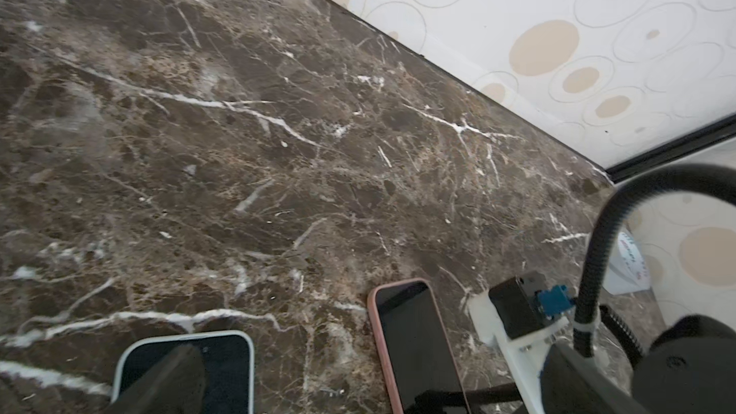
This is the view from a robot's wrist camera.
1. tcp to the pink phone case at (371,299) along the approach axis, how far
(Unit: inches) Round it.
6 in
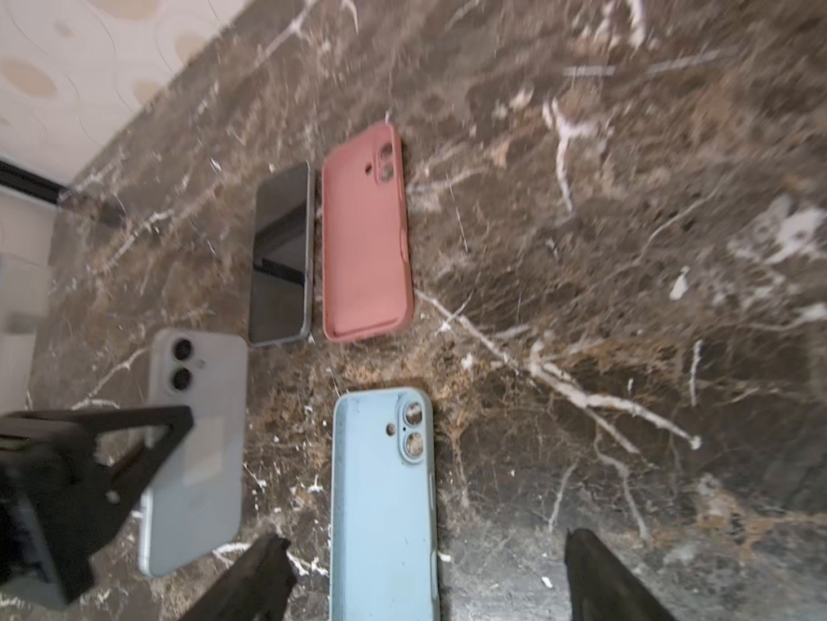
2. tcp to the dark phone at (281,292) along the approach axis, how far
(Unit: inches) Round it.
9 in
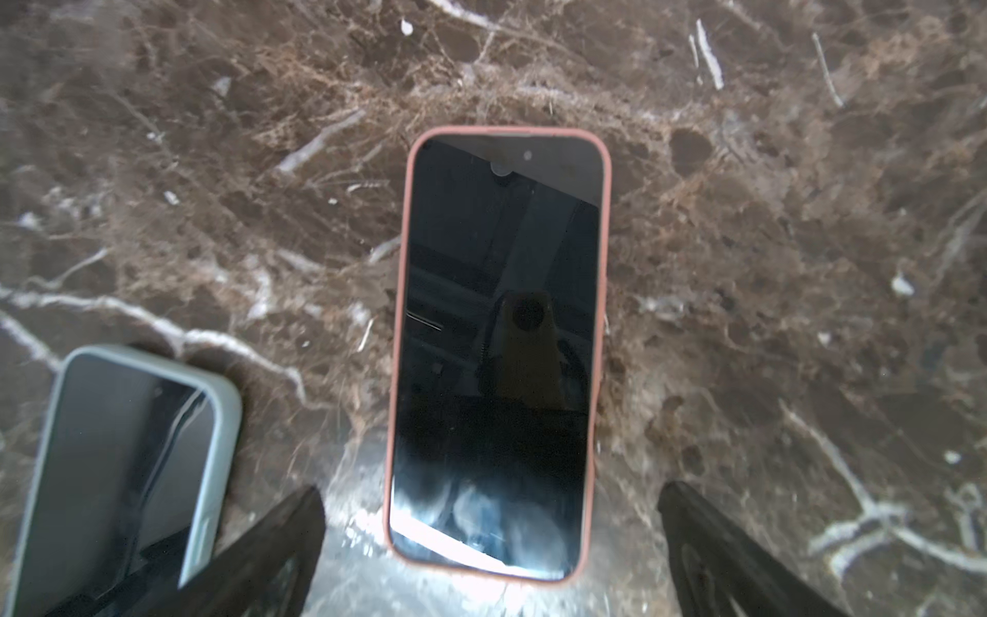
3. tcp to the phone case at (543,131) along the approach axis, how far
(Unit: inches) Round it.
3 in
